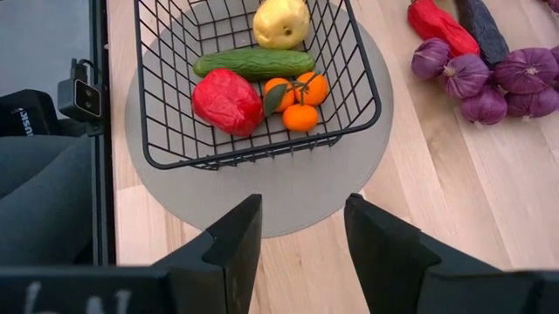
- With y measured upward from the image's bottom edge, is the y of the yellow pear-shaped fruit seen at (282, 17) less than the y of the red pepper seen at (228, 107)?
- No.
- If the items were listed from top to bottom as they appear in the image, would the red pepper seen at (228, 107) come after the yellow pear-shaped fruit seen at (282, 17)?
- Yes.
